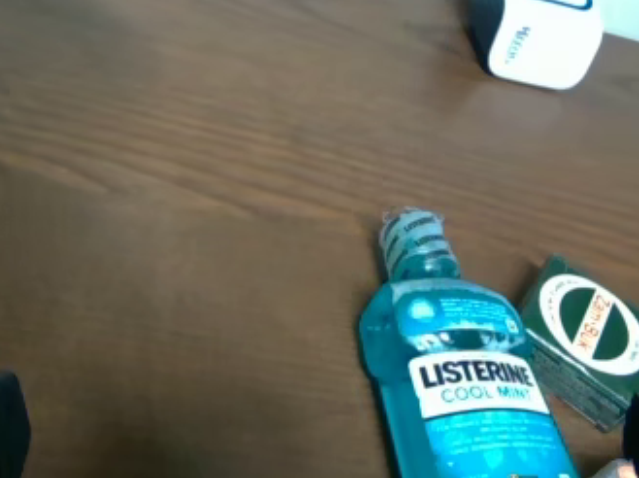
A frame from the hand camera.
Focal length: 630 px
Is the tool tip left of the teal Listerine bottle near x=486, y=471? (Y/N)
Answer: Y.
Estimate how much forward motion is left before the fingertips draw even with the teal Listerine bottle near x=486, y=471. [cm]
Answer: 8.1 centimeters.
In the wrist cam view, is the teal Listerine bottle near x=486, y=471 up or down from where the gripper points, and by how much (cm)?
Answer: Down 11.3 centimeters.
